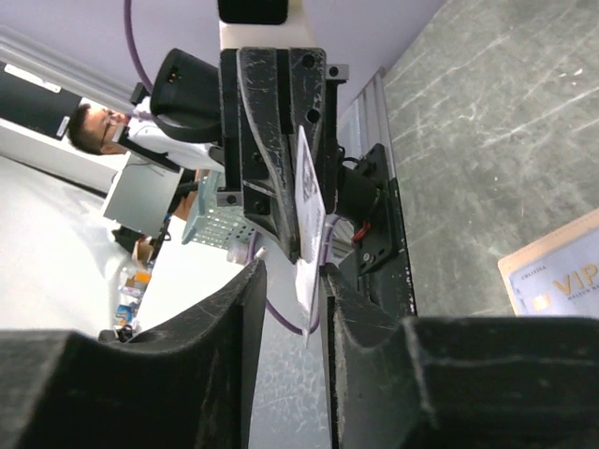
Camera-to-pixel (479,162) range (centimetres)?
About 35.7 centimeters.

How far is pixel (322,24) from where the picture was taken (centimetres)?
About 60.0 centimeters.

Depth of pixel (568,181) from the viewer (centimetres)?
About 26.9 centimeters.

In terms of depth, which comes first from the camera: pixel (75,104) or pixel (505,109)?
Pixel (505,109).

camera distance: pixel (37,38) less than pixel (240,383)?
No.

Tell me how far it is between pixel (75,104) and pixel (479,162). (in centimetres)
About 93.1 centimeters.

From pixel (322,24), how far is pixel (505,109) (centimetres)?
About 36.9 centimeters.

